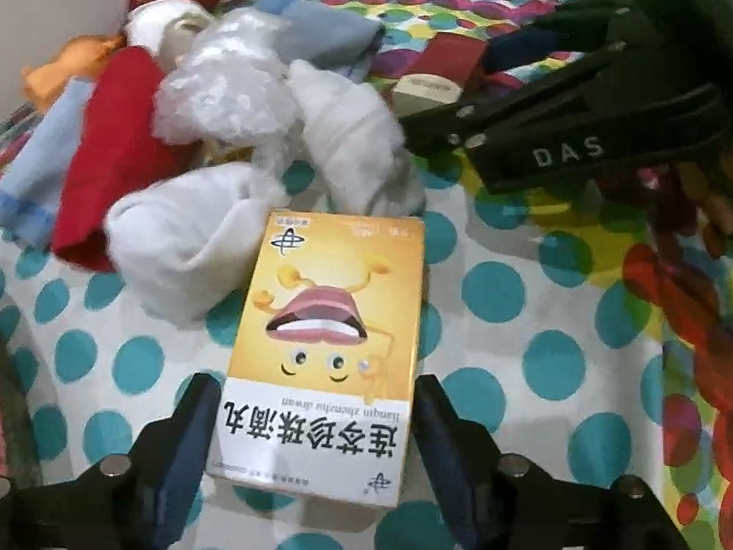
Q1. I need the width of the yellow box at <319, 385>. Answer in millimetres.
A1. 50mm

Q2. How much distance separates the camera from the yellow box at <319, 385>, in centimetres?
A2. 11.0cm

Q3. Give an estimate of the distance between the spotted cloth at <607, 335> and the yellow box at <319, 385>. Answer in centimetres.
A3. 10.2cm

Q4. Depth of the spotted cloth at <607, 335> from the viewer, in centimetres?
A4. 12.2cm

